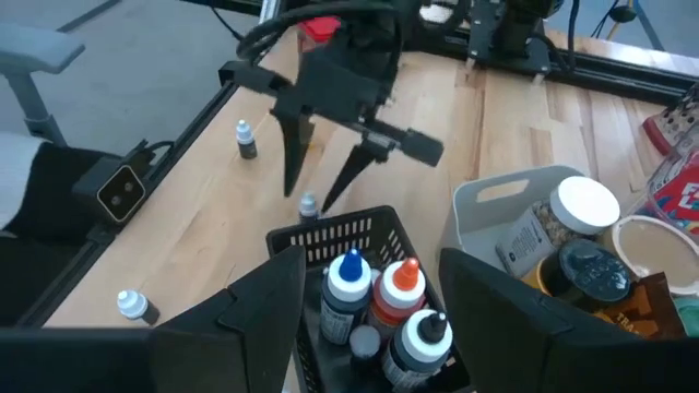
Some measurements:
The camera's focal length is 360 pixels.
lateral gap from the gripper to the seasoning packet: Right by 7 inches
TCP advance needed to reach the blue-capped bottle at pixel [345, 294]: 4 inches
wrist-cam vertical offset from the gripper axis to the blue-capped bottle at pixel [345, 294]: Down by 3 inches
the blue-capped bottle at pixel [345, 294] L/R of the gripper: Left
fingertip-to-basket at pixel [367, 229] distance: 8 inches
